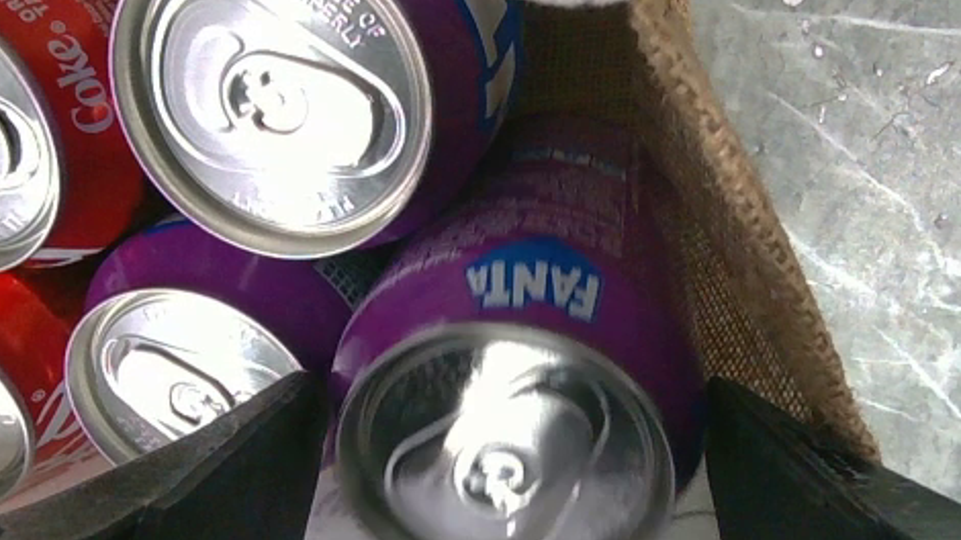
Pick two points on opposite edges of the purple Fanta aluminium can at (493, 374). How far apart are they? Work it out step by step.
Physical span ~ 5.2 cm
Edge pixels: (339, 417), (680, 323)
Span in the image = sqrt((680 - 339)**2 + (417 - 323)**2) = 354 px
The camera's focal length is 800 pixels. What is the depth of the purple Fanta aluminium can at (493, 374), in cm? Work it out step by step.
Depth = focal length * physical span / span in the image = 800 * 5.2 / 354 = 11.8 cm
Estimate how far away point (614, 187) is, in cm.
14.6
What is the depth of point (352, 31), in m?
0.12
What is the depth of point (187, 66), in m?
0.12
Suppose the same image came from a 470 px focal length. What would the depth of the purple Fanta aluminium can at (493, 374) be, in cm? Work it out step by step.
Depth = focal length * physical span / span in the image = 470 * 5.2 / 354 = 6.9 cm
